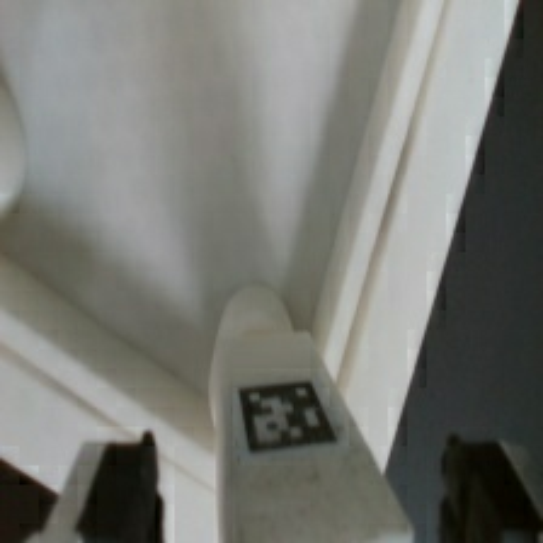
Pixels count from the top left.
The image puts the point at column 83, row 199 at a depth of 151 millimetres.
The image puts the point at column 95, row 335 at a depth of 148 millimetres.
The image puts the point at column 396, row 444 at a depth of 172 millimetres.
